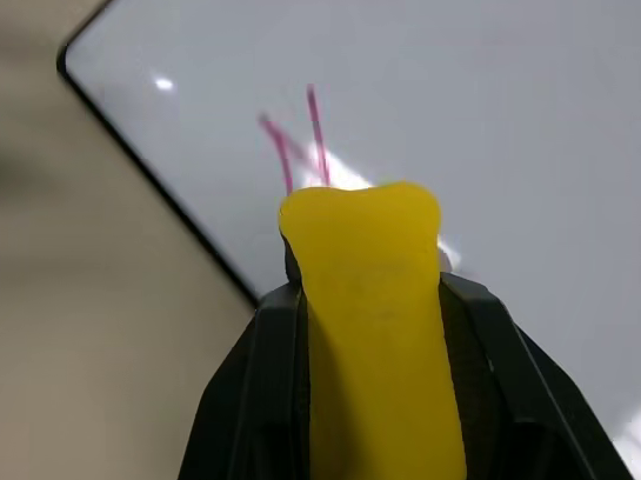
Where along the depth axis is the eraser at x=374, y=324, counting from the camera?
A. 232 millimetres B. 373 millimetres C. 144 millimetres D. 90 millimetres

D

what is distance between the eraser at x=374, y=324 and pixel x=315, y=257
A. 31 millimetres B. 18 millimetres

B

Judging from the image, how far is pixel x=454, y=411 from pixel x=267, y=308?
A. 19 millimetres B. 77 millimetres C. 38 millimetres

C

camera to pixel x=493, y=332 distance pls
A. 74 millimetres B. 257 millimetres C. 138 millimetres

A

What depth would a depth sensor at the camera report for pixel x=315, y=257?
A. 97 millimetres B. 54 millimetres C. 313 millimetres D. 174 millimetres

A

How far does pixel x=394, y=317 lie from the point of view of this shot?
A. 90 millimetres B. 45 millimetres

A

Measure pixel x=347, y=455 to pixel x=394, y=317, straight line.
A. 54 millimetres B. 109 millimetres C. 27 millimetres D. 221 millimetres

C

Give me the range from the camera to pixel x=267, y=308.
A. 152 millimetres B. 82 millimetres

B

